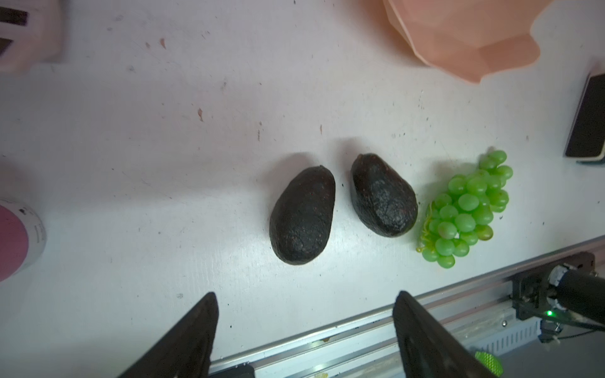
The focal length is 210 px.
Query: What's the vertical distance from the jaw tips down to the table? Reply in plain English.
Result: I'd estimate 13.8 cm.
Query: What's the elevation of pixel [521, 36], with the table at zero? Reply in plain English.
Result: Its height is 4.6 cm.
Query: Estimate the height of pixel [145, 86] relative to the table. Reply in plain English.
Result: Its height is 0.0 cm.
